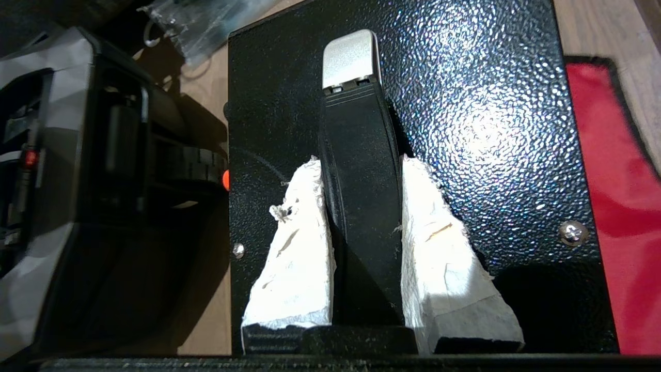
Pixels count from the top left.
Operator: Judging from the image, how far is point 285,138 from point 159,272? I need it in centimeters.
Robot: Somewhere around 42.8cm.
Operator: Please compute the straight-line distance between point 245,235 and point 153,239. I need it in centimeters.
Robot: Around 36.0cm.
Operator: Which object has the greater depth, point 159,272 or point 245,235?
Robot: Point 159,272 is the more distant one.
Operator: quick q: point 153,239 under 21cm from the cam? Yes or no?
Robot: no
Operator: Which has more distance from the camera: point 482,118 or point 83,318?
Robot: That would be point 83,318.
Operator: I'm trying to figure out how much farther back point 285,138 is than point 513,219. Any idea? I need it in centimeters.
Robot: That's about 3.8cm.
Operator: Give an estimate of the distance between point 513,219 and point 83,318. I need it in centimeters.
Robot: I get 47.4cm.
